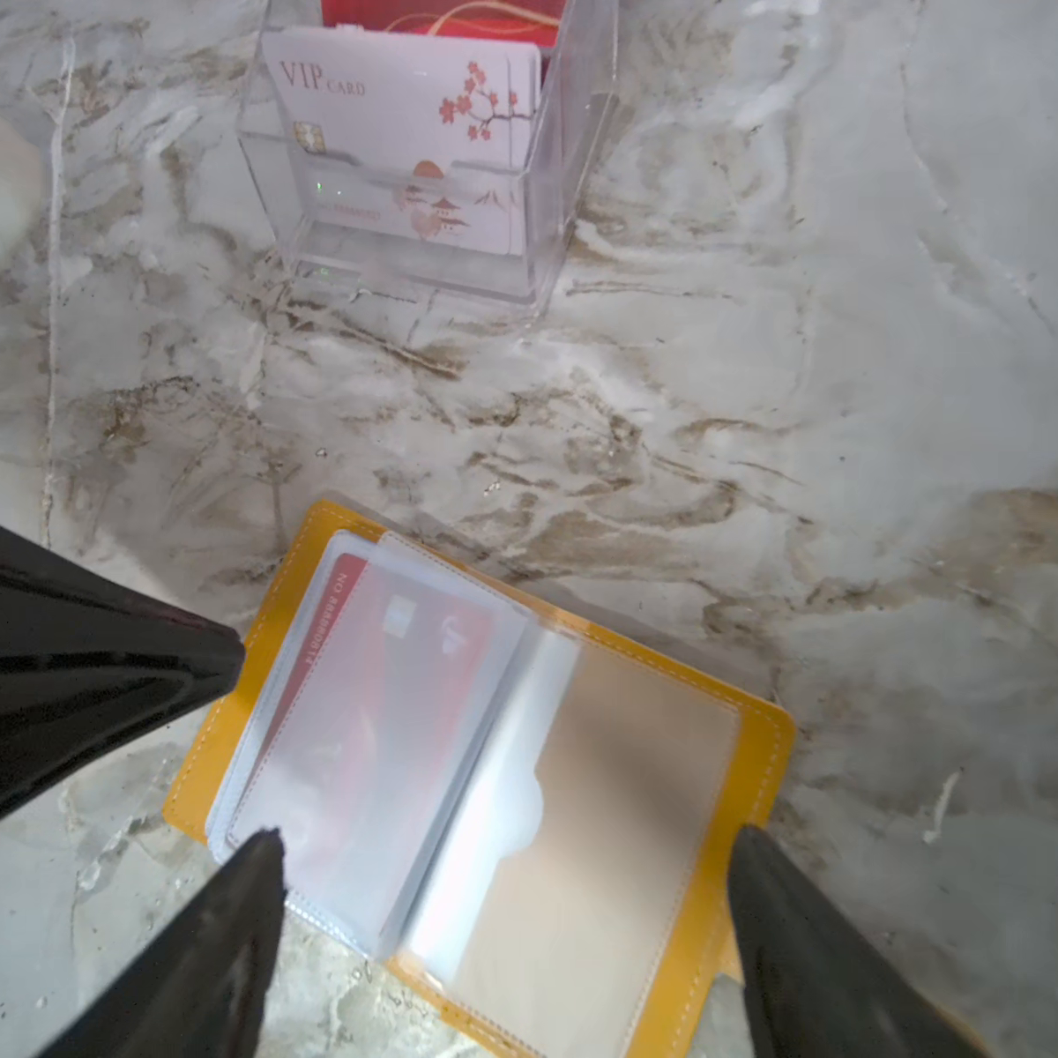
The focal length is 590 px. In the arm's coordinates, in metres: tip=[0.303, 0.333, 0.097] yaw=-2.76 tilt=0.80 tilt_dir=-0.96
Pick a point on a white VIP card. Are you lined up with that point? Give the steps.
White VIP card: pixel (406, 138)
Going straight down, the gripper lands at: (560, 805)
Offset right in the picture ≈ -0.039 m
Offset up in the picture ≈ 0.186 m
Picture right, in the arm's axes = (cos(yaw), sin(yaw)) = (cos(-2.76), sin(-2.76)) = (-0.928, -0.372)
Picture up, in the arm's axes = (-sin(yaw), cos(yaw)) = (0.372, -0.928)
Move = offset right × picture right + offset up × picture up = -0.039 × (-0.928, -0.372) + 0.186 × (0.372, -0.928) = (0.105, -0.158) m
New position = tip + move = (0.303, 0.333) + (0.105, -0.158) = (0.408, 0.175) m
Length of the move = √(0.105² + (-0.158)²) = 0.190 m
Lined up (within 0.02 m)? 0.190 ≥ 0.02, so no
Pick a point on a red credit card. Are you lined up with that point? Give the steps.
Red credit card: pixel (337, 622)
Going straight down, the gripper lands at: (560, 805)
Offset right in the picture ≈ -0.065 m
Offset up in the picture ≈ 0.047 m
Picture right, in the arm's axes = (cos(yaw), sin(yaw)) = (cos(-2.76), sin(-2.76)) = (-0.928, -0.372)
Picture up, in the arm's axes = (-sin(yaw), cos(yaw)) = (0.372, -0.928)
Move = offset right × picture right + offset up × picture up = -0.065 × (-0.928, -0.372) + 0.047 × (0.372, -0.928) = (0.078, -0.019) m
New position = tip + move = (0.303, 0.333) + (0.078, -0.019) = (0.381, 0.314) m
Length of the move = √(0.078² + (-0.019)²) = 0.080 m
Lined up (within 0.02 m)? 0.080 ≥ 0.02, so no
